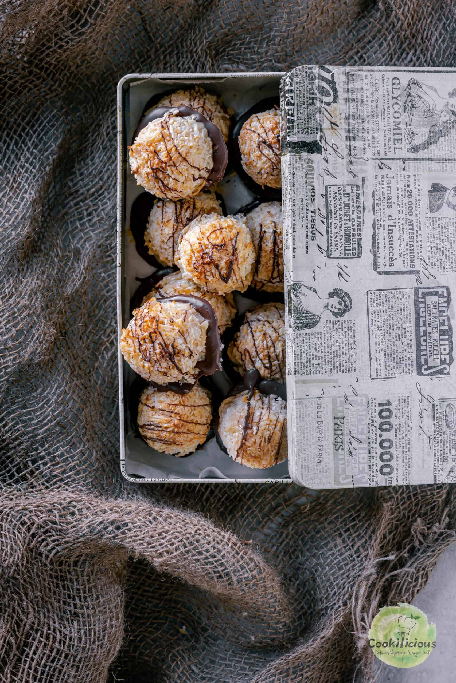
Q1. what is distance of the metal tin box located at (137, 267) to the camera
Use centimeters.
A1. 48.1

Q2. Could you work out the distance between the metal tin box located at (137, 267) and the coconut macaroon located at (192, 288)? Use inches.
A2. 1.7

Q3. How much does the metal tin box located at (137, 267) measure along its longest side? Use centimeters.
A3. 22.3

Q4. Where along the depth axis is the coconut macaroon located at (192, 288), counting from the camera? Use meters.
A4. 0.455

